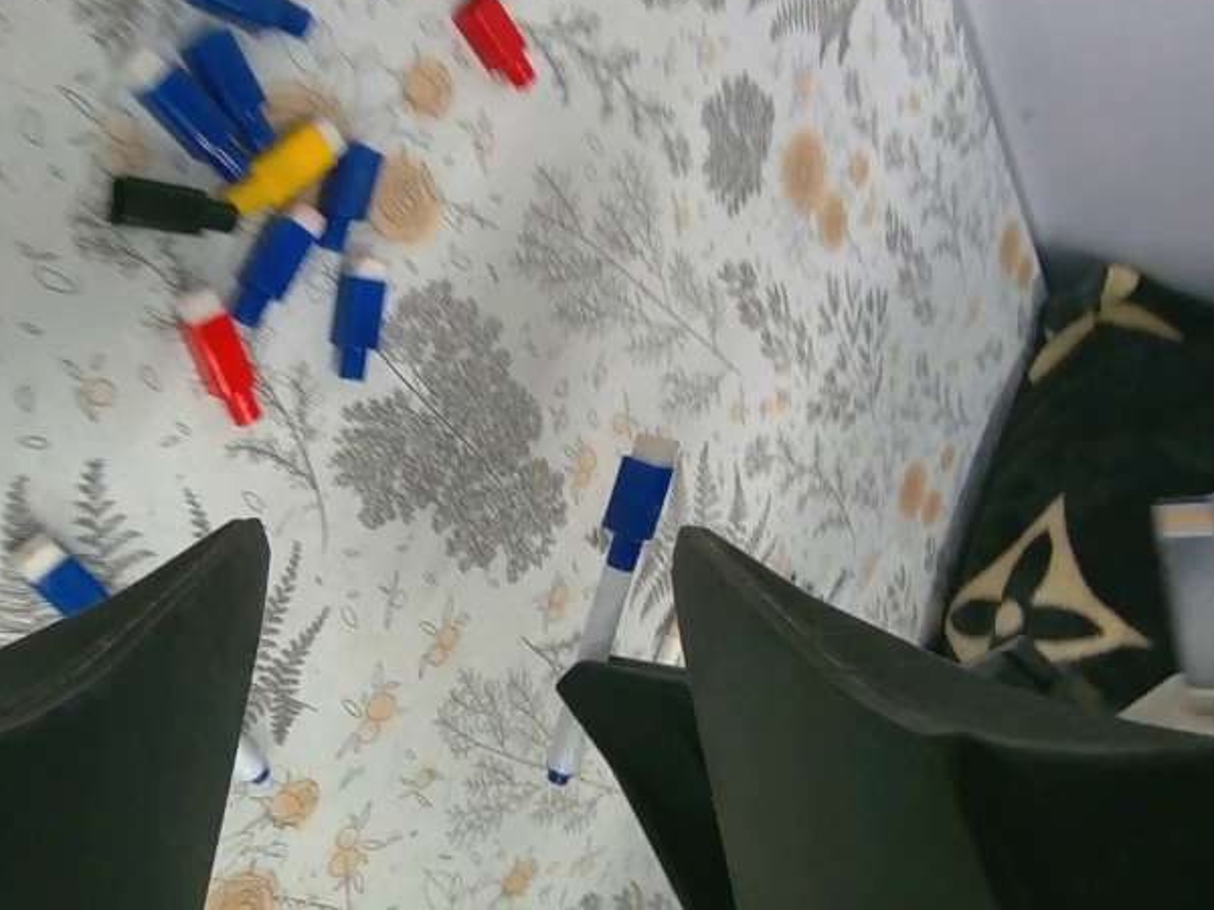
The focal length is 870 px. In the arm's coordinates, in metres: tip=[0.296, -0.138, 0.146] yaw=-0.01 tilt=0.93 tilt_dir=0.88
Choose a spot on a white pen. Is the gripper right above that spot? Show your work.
White pen: at (646, 466)
Where the gripper would land: (167, 423)
Error right in the image ≈ 0.101 m
Error up in the image ≈ -0.010 m
Image right, in the arm's axes = (cos(yaw), sin(yaw)) = (cos(-0.01), sin(-0.01)) = (1.000, -0.010)
Image up, in the arm's axes = (-sin(yaw), cos(yaw)) = (0.010, 1.000)
Move = error right × image right + error up × image up = 0.101 × (1.000, -0.010) + (-0.010) × (0.010, 1.000) = (0.101, -0.011) m
Target = tip + move = (0.296, -0.138) + (0.101, -0.011) = (0.397, -0.149) m
Distance to move = √(0.101² + (-0.011)²) = 0.102 m
Lined up (within 0.02 m)? 0.102 ≥ 0.02, so no
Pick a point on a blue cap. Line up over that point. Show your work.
Blue cap: at (213, 55)
Where the gripper would land: (167, 423)
Error right in the image ≈ 0.015 m
Error up in the image ≈ 0.102 m
Image right, in the arm's axes = (cos(yaw), sin(yaw)) = (cos(-0.01), sin(-0.01)) = (1.000, -0.010)
Image up, in the arm's axes = (-sin(yaw), cos(yaw)) = (0.010, 1.000)
Move = error right × image right + error up × image up = 0.015 × (1.000, -0.010) + 0.102 × (0.010, 1.000) = (0.016, 0.102) m
Target = tip + move = (0.296, -0.138) + (0.016, 0.102) = (0.312, -0.036) m
Distance to move = √(0.016² + 0.102²) = 0.103 m
Lined up before the move (within 0.02 m)? 0.103 ≥ 0.02, so no
